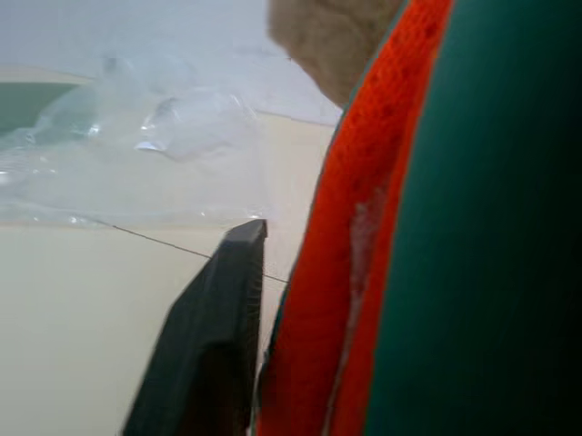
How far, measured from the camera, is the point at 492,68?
62 millimetres

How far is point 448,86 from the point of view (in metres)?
0.067

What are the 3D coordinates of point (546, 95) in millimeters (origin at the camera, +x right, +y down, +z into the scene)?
(42, -20, 58)

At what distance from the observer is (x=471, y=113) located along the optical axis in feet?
0.206

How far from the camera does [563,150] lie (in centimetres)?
5.6

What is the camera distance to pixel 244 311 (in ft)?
0.204

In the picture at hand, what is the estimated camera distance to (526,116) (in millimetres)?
59

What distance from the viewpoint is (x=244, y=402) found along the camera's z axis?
6.4 cm

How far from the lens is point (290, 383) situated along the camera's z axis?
68mm

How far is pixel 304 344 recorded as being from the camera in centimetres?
6.8

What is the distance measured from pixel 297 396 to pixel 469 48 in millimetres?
72

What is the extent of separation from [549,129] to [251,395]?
0.069 metres

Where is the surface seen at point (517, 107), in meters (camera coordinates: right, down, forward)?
(0.039, -0.018, 0.059)

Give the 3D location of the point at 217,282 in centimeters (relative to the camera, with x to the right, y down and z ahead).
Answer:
(-1.3, 1.2, 6.6)

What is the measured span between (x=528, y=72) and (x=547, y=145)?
0.044ft
